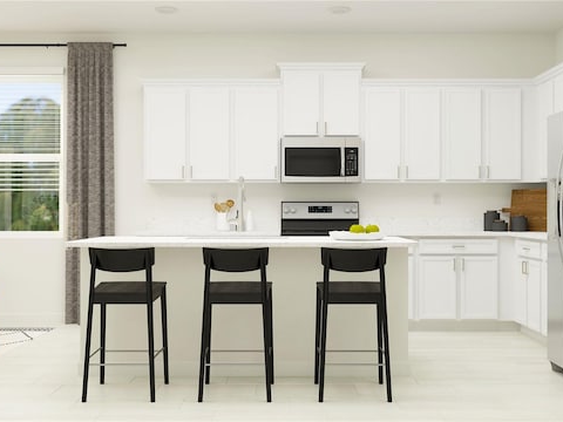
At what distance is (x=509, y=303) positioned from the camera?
237 inches

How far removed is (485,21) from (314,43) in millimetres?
1698

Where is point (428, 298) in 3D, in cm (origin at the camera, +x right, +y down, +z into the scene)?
(140, 83, 604)

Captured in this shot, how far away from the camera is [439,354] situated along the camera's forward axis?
5073mm

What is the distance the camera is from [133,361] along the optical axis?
14.2ft

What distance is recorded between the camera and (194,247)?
4395 mm

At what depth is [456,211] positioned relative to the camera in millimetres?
6662

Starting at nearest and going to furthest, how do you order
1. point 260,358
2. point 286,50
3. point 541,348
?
point 260,358
point 541,348
point 286,50

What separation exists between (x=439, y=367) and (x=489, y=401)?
859 millimetres

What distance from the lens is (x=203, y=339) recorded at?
3861mm

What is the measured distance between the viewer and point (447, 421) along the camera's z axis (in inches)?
135

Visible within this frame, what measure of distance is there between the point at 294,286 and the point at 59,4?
348 centimetres

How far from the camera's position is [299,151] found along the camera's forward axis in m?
6.23

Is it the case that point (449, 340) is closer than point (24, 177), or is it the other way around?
point (449, 340)

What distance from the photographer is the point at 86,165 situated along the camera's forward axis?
6539 millimetres

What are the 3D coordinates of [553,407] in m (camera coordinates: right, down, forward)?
(1.57, 1.14, 3.67)

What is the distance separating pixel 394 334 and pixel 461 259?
1.98 meters

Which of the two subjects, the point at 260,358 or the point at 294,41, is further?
the point at 294,41

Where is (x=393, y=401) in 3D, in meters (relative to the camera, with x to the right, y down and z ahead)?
(0.67, 1.14, 3.78)

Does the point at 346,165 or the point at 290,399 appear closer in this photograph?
the point at 290,399

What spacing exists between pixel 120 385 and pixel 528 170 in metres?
4.38

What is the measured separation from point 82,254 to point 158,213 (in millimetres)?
2321

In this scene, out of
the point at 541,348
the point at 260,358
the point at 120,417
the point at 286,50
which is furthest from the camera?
the point at 286,50
